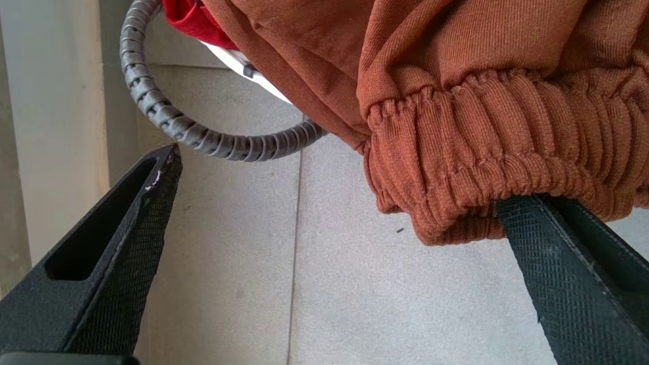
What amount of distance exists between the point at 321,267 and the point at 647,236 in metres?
0.437

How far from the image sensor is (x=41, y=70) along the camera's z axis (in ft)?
1.204

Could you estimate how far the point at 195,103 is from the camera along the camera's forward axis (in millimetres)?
605

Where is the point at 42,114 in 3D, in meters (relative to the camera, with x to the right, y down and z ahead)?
(-0.255, -0.062, 0.372)

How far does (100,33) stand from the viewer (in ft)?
1.502

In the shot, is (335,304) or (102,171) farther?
(335,304)

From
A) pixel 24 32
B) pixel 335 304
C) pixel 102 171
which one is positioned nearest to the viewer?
pixel 24 32

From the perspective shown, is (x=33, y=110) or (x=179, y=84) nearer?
(x=33, y=110)

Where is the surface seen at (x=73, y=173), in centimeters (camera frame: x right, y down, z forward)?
(-25.8, -0.9, 42.6)

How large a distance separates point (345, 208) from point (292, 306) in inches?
7.15

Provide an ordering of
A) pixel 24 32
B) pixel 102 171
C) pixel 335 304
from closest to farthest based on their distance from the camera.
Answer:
pixel 24 32 < pixel 102 171 < pixel 335 304

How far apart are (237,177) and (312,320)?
0.825 ft

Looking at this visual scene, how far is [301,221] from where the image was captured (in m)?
0.630

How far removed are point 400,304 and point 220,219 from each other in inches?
11.70

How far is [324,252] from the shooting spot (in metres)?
0.640

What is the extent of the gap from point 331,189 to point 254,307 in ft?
0.759

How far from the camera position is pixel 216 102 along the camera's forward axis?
0.603 meters

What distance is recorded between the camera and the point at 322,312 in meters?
0.666

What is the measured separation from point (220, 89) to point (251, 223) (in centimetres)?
20.0

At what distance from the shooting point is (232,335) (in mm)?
691

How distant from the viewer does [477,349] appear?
0.656m

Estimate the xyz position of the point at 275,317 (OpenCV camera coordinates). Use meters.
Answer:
(-0.076, 0.213, 0.676)

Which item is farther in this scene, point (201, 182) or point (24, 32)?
point (201, 182)
